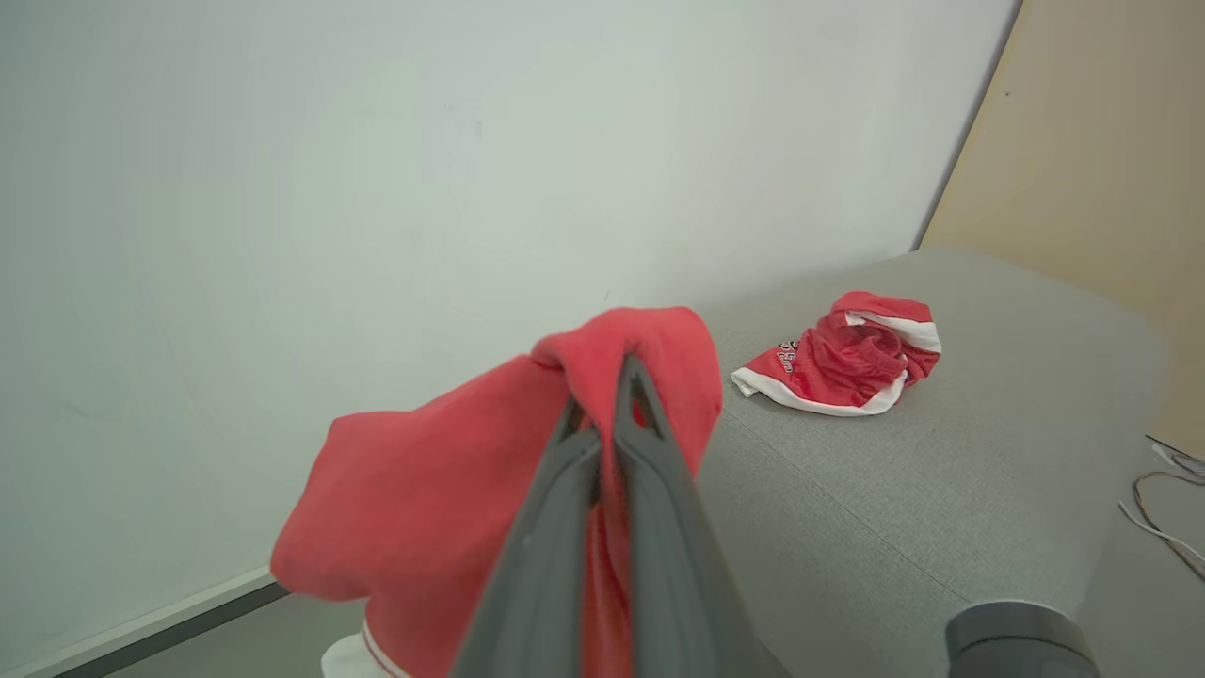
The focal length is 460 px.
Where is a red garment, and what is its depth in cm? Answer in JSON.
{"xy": [839, 373], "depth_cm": 55.5}
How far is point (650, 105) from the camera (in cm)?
63.1
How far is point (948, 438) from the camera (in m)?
0.515
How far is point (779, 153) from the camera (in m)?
0.830
